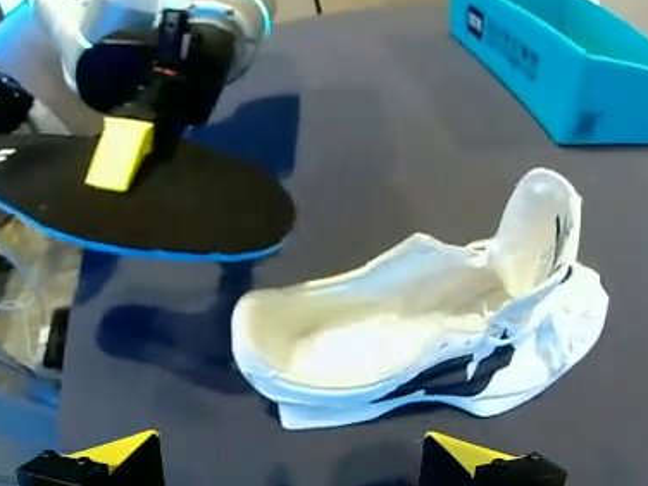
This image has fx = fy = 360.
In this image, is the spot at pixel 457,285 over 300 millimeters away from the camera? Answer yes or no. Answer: No
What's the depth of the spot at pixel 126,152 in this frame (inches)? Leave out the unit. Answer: 6.3
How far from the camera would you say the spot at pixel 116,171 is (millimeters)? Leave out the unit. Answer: 157
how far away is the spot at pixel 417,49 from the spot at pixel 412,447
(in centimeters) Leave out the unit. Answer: 61.9
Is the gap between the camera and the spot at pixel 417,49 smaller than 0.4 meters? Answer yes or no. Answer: No
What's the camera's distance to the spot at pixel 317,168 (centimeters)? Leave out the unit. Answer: 41.6
